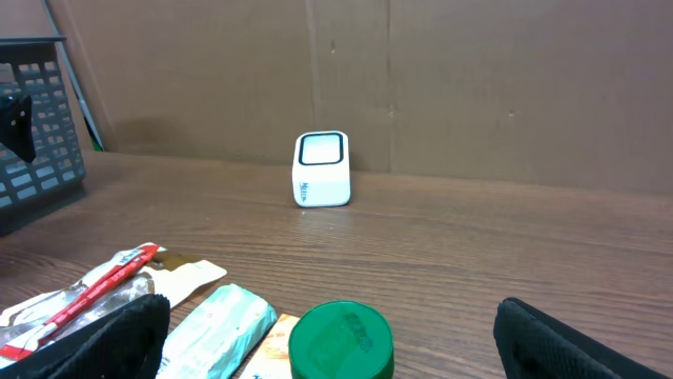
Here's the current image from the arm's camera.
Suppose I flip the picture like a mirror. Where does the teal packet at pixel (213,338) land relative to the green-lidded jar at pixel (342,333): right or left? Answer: Right.
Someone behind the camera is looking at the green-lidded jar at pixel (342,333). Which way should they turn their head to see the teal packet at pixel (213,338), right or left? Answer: Left.
